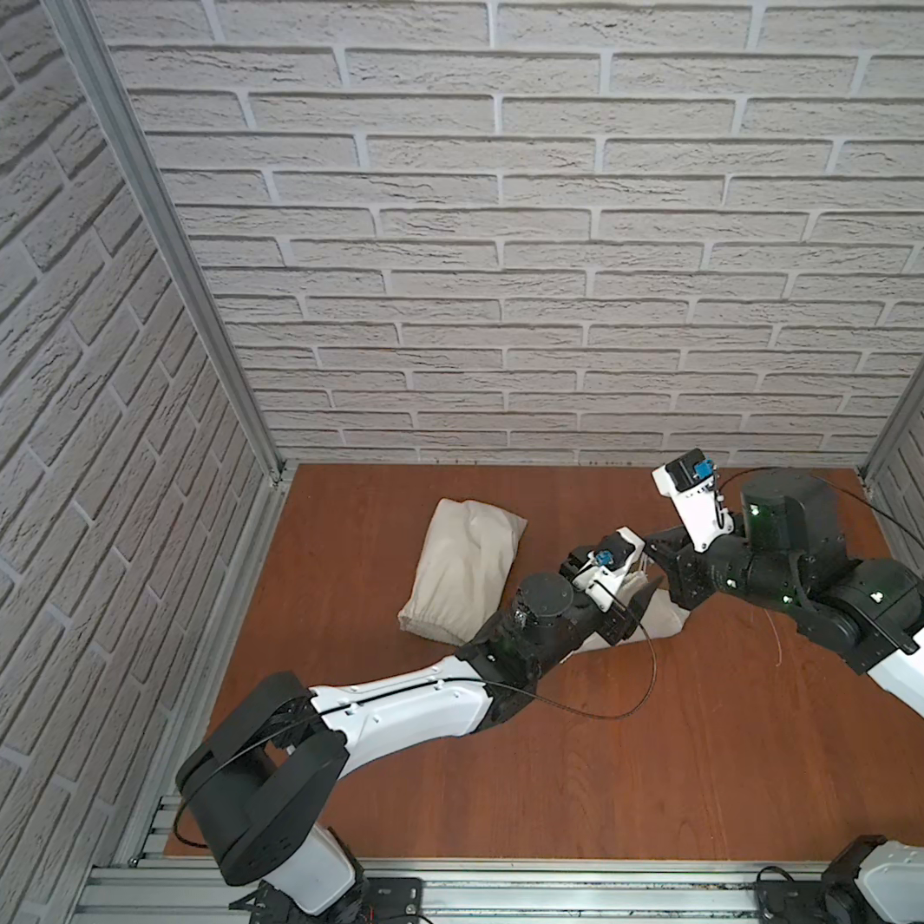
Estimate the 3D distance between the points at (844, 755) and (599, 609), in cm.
46.7
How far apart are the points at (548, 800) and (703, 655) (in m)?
0.326
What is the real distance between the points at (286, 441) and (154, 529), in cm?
38.2
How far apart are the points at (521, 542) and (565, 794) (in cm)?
42.9
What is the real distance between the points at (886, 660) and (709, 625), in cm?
54.4
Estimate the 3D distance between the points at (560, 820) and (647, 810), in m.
0.116
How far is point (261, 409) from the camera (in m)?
1.164
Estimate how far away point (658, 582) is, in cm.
74.7
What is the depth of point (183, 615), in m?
0.973
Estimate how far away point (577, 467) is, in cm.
125.8
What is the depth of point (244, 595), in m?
1.061
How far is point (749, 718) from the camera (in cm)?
92.0
